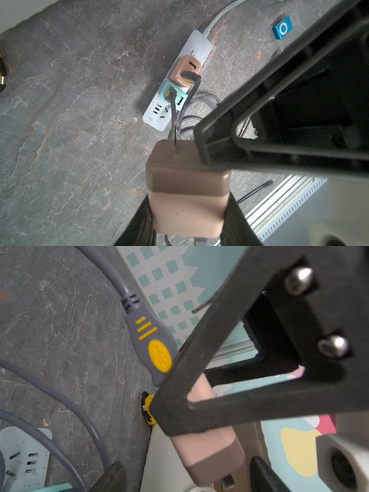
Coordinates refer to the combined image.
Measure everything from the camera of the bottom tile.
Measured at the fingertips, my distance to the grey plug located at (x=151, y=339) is 7 cm.
